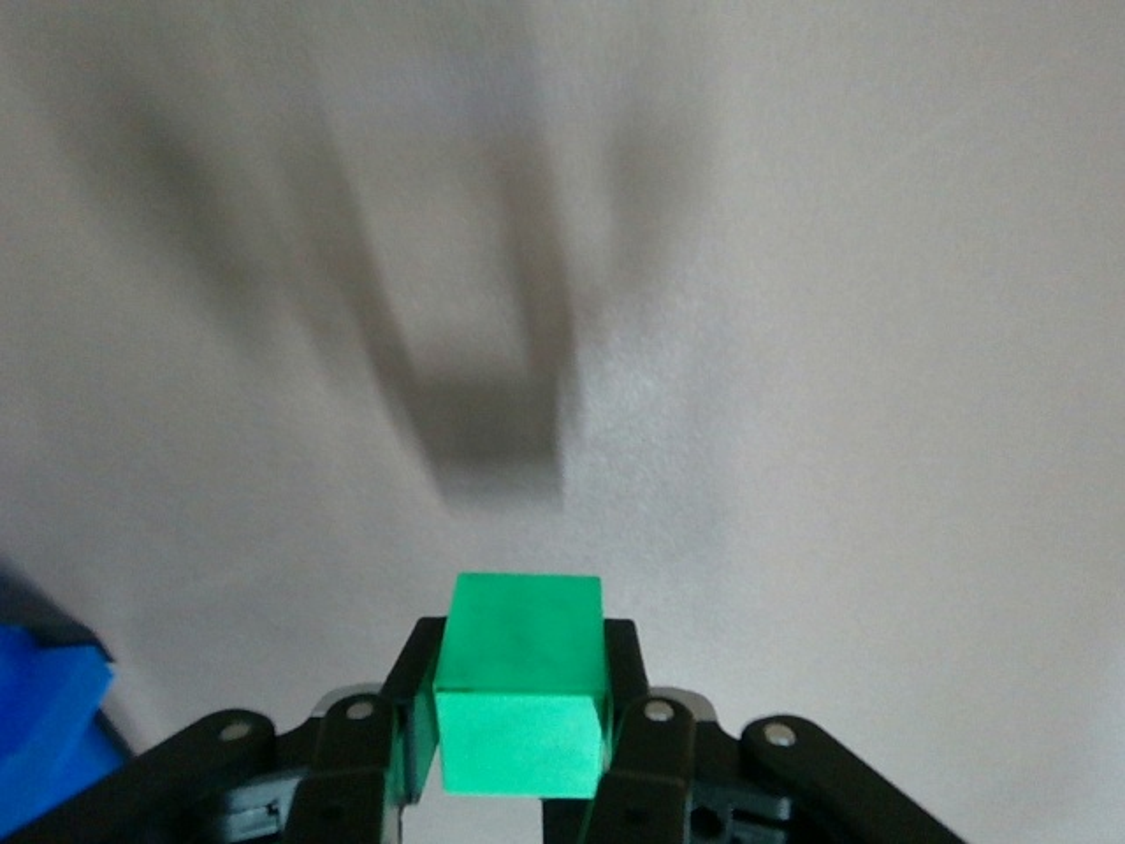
Could a parallel gripper set to 70 mm close around the green cube at (519, 693)? True or false?
True
Let me know the depth of the green cube at (519, 693). (Unit: mm) Use a full sentence.
Along the camera's viewing axis, the green cube at (519, 693) is 131 mm out.
